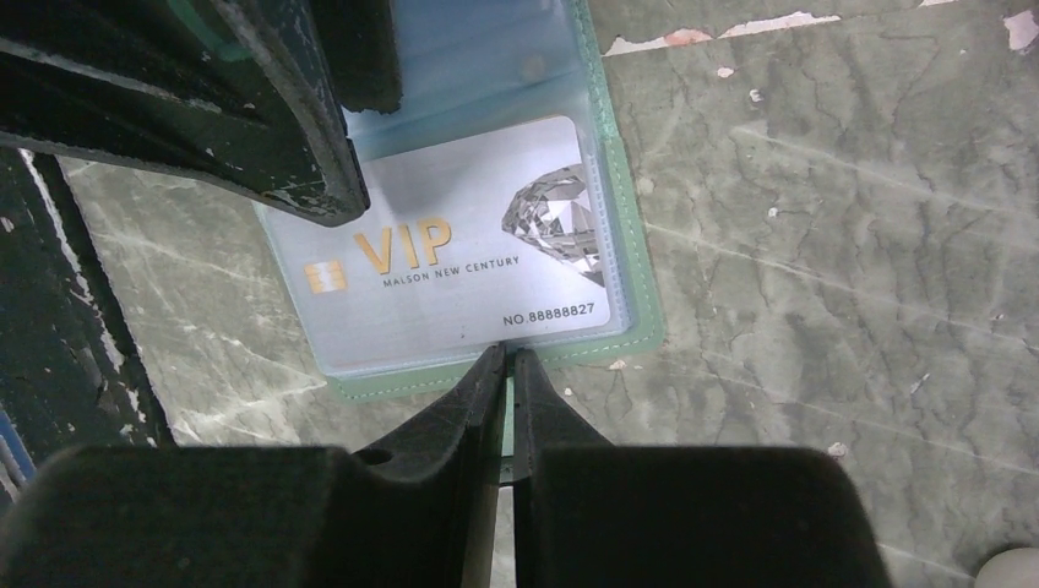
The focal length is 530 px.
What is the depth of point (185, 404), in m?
0.187
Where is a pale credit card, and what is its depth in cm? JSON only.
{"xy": [471, 266], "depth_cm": 14.0}
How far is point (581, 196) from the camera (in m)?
0.130
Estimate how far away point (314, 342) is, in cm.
15.6
